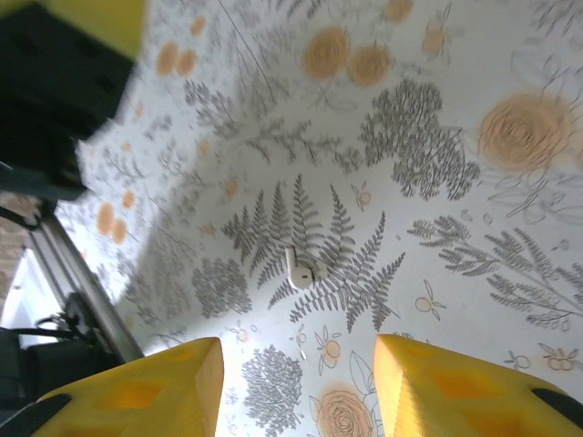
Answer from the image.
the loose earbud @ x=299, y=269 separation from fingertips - 154 mm
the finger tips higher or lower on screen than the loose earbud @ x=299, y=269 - lower
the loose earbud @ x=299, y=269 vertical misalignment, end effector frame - down 65 mm
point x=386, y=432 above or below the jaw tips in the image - below
